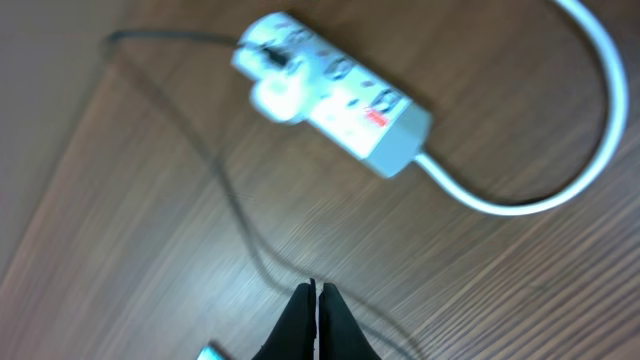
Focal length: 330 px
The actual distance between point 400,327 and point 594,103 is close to 9.9 inches.
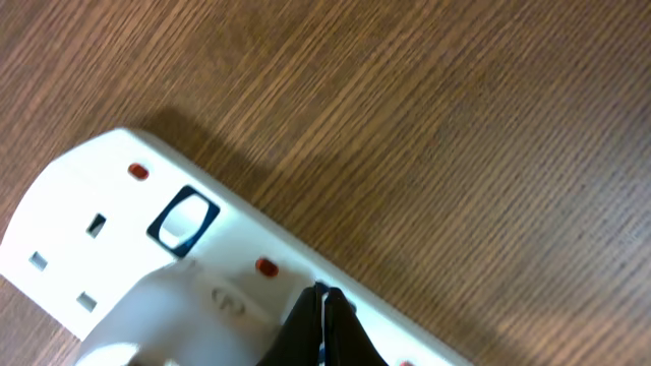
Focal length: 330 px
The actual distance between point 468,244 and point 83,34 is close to 6.9 inches.
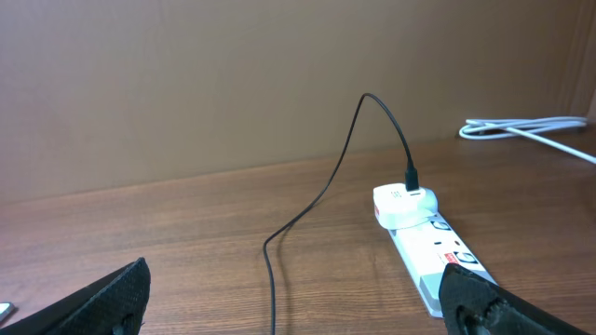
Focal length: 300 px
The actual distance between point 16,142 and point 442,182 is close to 32.7 inches.
